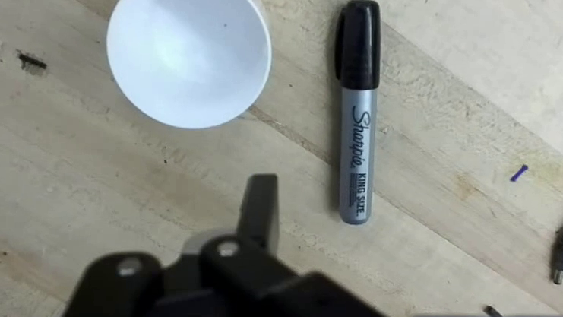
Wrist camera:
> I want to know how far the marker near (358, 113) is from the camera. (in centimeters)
It's roughly 32.7 cm from the lens.
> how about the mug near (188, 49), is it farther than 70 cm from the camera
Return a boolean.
false
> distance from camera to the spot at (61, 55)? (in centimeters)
34.2 cm from the camera.
